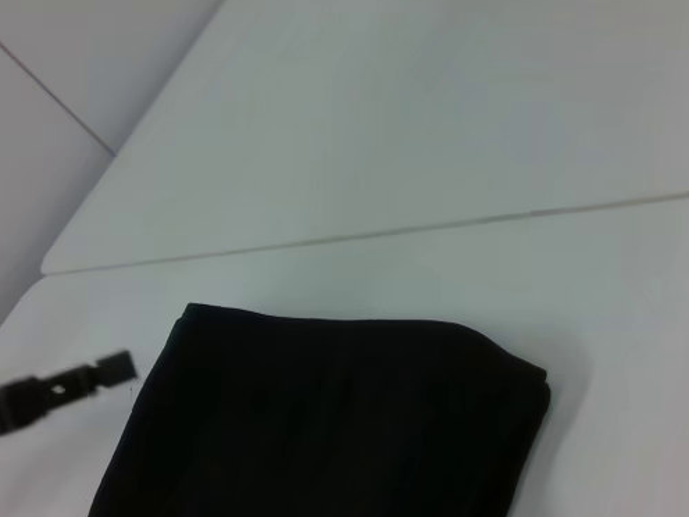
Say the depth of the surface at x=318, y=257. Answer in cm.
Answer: 56.3cm
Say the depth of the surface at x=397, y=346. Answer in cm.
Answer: 44.4cm
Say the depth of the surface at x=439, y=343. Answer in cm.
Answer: 42.4cm
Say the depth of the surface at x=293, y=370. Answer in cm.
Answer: 48.4cm
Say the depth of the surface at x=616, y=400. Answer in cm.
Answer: 35.5cm
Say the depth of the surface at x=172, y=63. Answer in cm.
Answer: 104.1cm
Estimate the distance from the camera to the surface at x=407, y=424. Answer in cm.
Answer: 40.0cm
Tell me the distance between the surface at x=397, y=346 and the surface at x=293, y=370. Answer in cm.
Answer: 7.3cm
